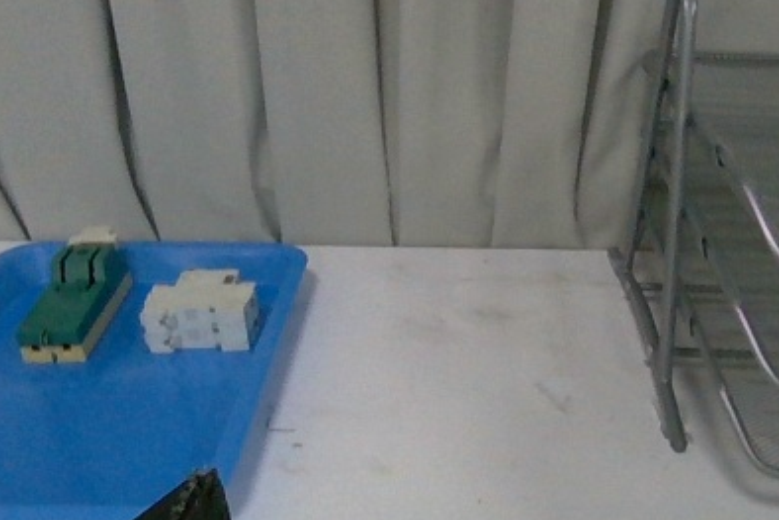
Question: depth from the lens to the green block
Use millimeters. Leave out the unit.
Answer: 586

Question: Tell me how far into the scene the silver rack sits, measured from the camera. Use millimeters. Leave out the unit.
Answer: 376

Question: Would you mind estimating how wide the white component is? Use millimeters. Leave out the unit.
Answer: 82

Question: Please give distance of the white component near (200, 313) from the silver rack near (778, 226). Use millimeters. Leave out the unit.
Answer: 391

